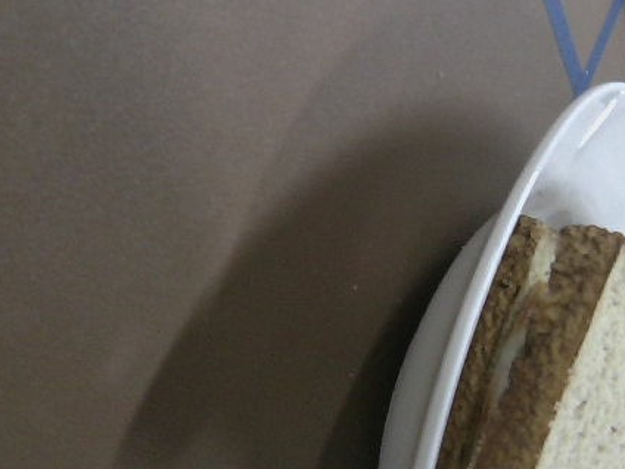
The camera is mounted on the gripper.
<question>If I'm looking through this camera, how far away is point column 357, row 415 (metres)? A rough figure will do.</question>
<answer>About 0.19 m.</answer>
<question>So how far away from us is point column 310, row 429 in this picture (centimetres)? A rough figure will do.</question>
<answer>About 18 cm.</answer>
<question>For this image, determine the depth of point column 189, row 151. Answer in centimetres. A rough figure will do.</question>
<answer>About 13 cm.</answer>
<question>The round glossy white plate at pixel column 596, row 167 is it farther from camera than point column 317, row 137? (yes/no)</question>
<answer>Yes.</answer>
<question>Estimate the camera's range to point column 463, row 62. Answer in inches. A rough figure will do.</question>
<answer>About 8 in.</answer>
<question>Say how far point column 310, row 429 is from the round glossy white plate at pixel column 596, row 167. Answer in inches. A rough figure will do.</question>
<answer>About 5 in.</answer>
